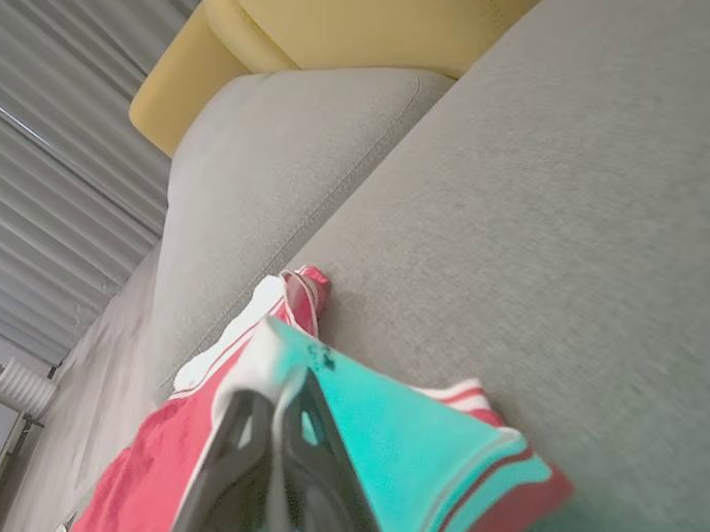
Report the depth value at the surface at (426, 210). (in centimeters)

Close to 32.1 centimeters.

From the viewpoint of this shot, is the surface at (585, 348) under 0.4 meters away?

Yes.

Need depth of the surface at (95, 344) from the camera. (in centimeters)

299.5 centimeters or so.

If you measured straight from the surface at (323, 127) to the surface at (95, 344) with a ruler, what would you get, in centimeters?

The distance is about 286.0 centimeters.

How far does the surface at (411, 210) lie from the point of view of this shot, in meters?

0.337 meters from the camera.

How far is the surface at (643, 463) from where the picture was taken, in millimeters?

About 153 millimeters.

